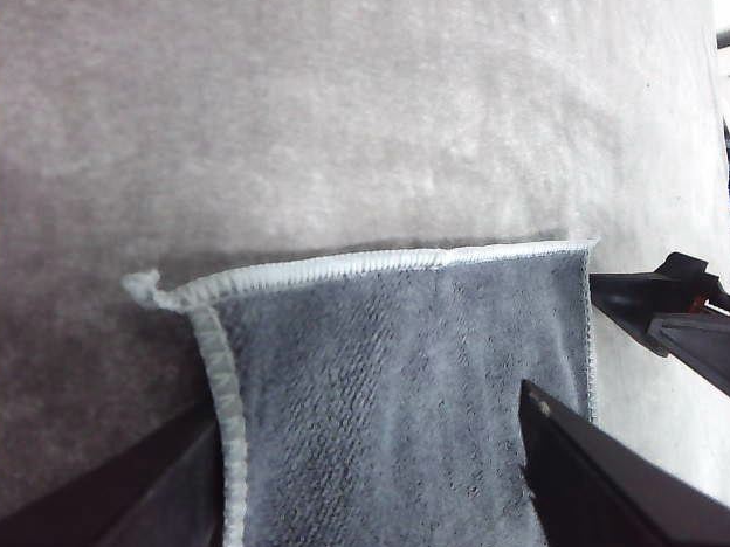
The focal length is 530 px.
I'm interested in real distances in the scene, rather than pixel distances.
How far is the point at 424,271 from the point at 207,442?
10.1 centimetres

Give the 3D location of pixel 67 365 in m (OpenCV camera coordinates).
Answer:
(-0.056, 0.017, 0.102)

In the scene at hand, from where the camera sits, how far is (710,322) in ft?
0.756

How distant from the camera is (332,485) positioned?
14.4 cm

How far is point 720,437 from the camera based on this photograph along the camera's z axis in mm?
545

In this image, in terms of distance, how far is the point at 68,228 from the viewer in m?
0.103

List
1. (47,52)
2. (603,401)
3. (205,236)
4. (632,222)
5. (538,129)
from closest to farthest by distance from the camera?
(47,52), (205,236), (538,129), (603,401), (632,222)

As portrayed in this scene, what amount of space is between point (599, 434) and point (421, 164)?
0.116 m

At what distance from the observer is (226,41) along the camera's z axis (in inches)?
5.17

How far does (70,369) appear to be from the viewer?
0.335 ft

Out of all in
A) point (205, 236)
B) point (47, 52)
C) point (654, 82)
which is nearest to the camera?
point (47, 52)

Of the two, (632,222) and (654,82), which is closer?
(632,222)

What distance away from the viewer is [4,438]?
3.69 inches

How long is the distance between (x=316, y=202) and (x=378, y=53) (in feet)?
0.197

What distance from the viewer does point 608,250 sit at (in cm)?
32.9

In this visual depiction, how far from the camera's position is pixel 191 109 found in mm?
123

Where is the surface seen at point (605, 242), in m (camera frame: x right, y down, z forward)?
(0.147, -0.019, 0.324)

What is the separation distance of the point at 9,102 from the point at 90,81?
0.052 ft

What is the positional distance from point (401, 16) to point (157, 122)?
0.343 feet

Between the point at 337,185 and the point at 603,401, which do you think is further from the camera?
the point at 603,401

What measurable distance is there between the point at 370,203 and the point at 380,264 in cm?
2.0

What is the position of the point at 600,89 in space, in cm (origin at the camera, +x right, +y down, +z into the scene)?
(14.8, -11.6, 33.1)
